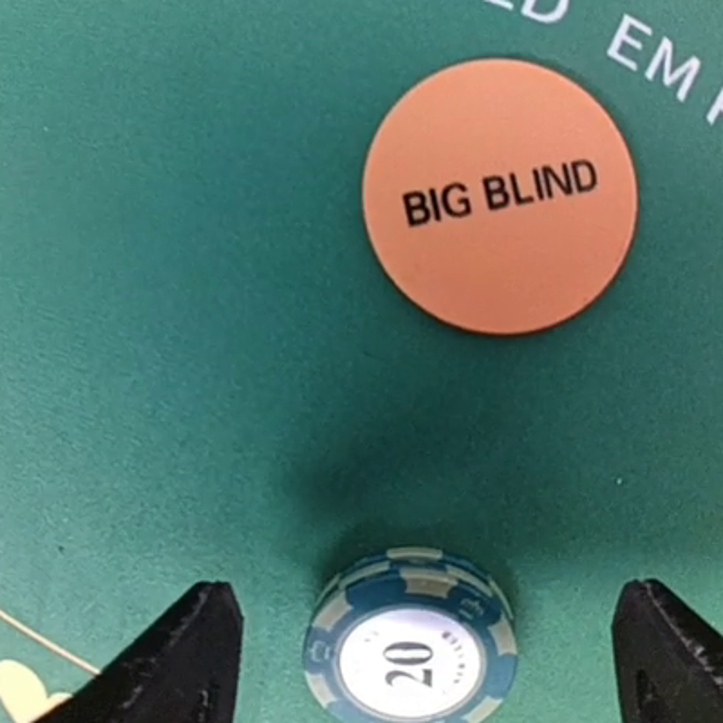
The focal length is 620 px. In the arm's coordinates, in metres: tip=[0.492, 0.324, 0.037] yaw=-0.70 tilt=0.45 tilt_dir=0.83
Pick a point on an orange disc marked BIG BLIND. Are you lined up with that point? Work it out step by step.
Orange disc marked BIG BLIND: at (499, 172)
Spot straight below the gripper: (426, 607)
Error right in the image ≈ 0.014 m
Error up in the image ≈ 0.076 m
Image right, in the arm's axes = (cos(yaw), sin(yaw)) = (cos(-0.70), sin(-0.70)) = (0.765, -0.644)
Image up, in the arm's axes = (-sin(yaw), cos(yaw)) = (0.644, 0.765)
Move = error right × image right + error up × image up = 0.014 × (0.765, -0.644) + 0.076 × (0.644, 0.765) = (0.060, 0.049) m
Goal = tip + move = (0.492, 0.324) + (0.060, 0.049) = (0.552, 0.373) m
Length of the move = √(0.060² + 0.049²) = 0.077 m
Lined up (within 0.02 m)? 0.077 ≥ 0.02, so no
